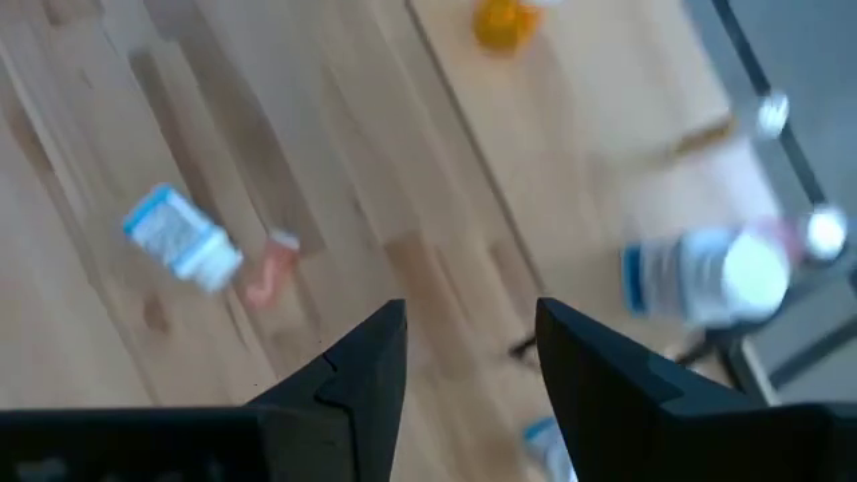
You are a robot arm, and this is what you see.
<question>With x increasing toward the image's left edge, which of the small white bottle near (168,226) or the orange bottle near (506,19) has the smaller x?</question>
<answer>the orange bottle</answer>
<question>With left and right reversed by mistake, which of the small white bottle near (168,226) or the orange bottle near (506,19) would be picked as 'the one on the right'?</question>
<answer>the small white bottle</answer>
